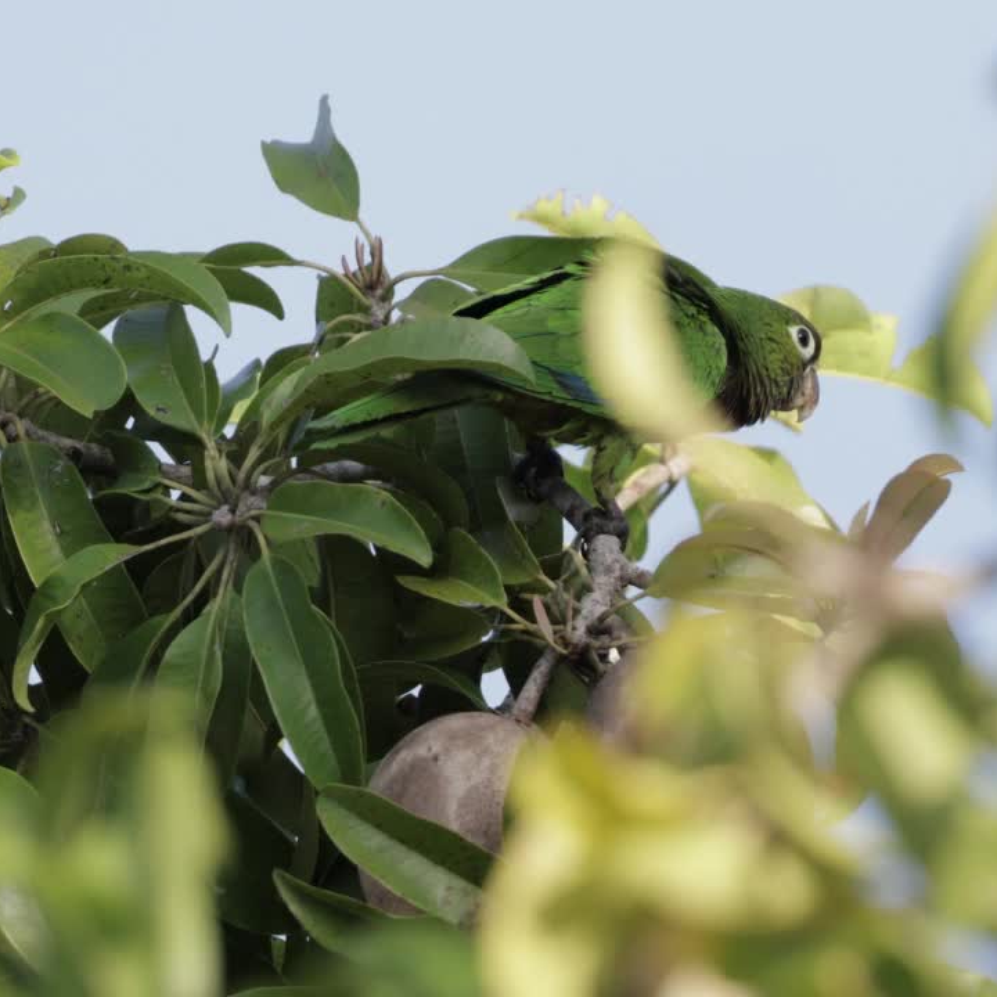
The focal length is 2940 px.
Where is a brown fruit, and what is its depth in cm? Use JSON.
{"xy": [449, 783], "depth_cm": 97.1}
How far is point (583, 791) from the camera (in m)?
0.589
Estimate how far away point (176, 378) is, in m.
1.115
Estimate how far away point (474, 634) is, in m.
1.105
